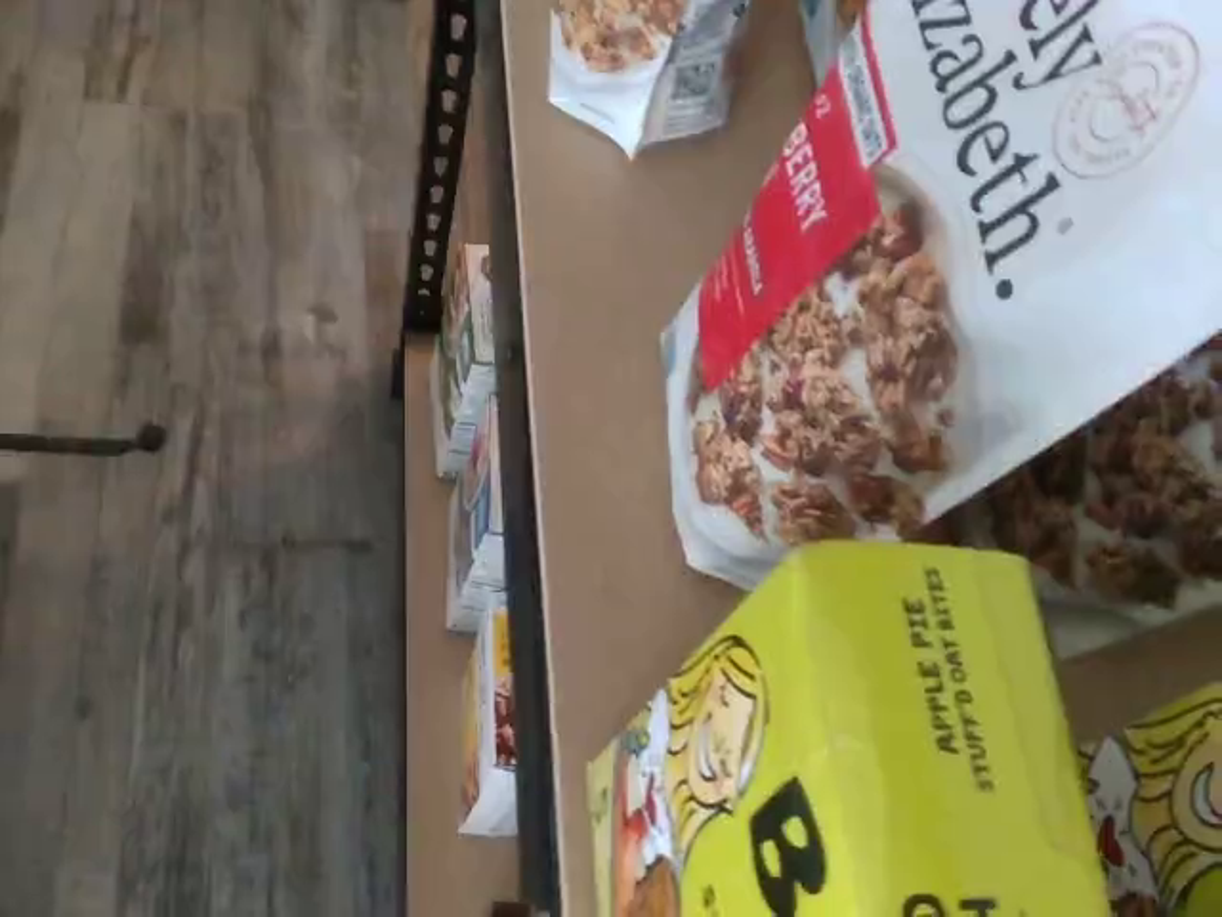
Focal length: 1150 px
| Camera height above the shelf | 330 millimeters |
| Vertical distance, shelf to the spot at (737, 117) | 0 millimeters |
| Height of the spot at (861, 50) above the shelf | 134 millimeters |
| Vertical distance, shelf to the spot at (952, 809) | 153 millimeters |
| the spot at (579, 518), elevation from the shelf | 0 millimeters |
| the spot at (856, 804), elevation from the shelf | 152 millimeters |
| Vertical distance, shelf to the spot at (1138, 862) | 68 millimeters |
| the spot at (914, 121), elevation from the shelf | 144 millimeters |
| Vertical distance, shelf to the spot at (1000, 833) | 154 millimeters |
